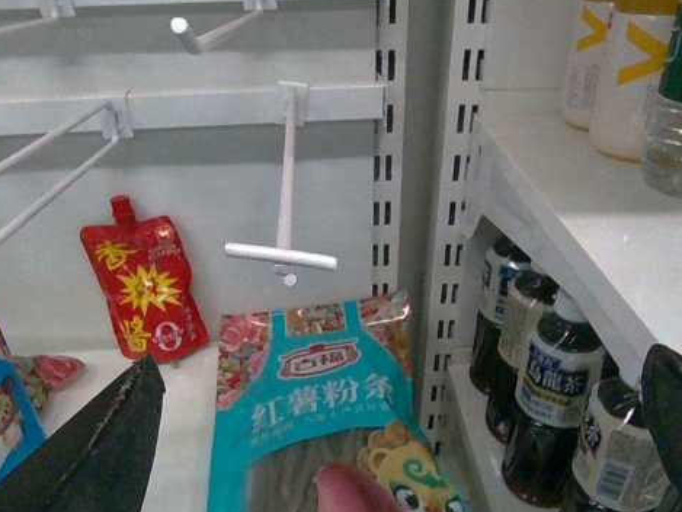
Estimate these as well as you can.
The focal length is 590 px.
Which would the camera see as farther away: the teal packet near x=333, y=470 or the spot at x=466, y=329? The spot at x=466, y=329
Tell which is farther away: the spot at x=220, y=371 or the spot at x=503, y=172. The spot at x=220, y=371
Say the depth of the spot at x=403, y=309. [centimeters] Round it. Say it as you would aloud. Sixty-two centimetres
Give the depth of the spot at x=602, y=40 relative to the camera. [centimeters] Round it. Say it as you would aloud. Forty-four centimetres
closer to camera: the spot at x=39, y=467 or the spot at x=170, y=275? The spot at x=39, y=467
Find the real distance, not the image one, between the spot at x=466, y=329 and the teal packet near x=333, y=470. [centimeters] Round it. Say it as you would aloud. Thirty centimetres
